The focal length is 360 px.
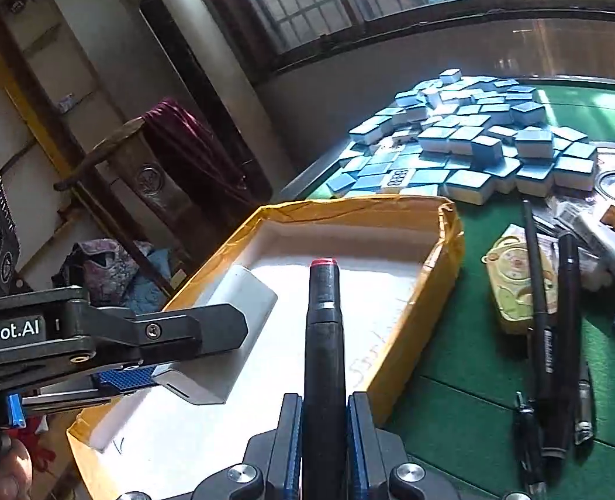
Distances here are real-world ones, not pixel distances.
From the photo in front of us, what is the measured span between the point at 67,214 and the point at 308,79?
1391 mm

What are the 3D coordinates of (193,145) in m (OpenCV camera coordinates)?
(-0.361, -0.346, 1.086)

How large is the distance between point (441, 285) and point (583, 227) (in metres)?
0.114

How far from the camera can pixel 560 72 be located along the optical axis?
3.158 ft

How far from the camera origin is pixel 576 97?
0.451 m

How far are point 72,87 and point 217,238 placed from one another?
1.206 meters

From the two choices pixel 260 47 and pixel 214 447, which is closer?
pixel 214 447

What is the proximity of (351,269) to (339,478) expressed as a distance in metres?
0.226

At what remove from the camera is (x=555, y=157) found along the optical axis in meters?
0.298

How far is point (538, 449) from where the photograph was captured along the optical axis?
0.130m

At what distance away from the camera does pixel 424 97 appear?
0.544 meters

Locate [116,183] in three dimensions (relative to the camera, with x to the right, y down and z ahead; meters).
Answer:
(-0.954, -0.371, 1.618)

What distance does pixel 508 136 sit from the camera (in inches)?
14.01

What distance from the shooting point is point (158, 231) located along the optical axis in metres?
1.709

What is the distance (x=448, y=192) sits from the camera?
34.7 centimetres

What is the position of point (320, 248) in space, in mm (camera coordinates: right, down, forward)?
(12, -1, 355)

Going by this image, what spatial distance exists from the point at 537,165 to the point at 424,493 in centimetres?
34.1

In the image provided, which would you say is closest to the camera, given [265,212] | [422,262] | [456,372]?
[456,372]

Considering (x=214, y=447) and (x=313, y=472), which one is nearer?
(x=313, y=472)

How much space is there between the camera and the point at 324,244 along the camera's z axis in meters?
0.355

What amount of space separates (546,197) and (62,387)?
40.3 cm

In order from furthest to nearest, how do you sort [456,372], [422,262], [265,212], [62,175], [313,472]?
[62,175], [265,212], [422,262], [456,372], [313,472]

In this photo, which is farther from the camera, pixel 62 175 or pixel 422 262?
pixel 62 175
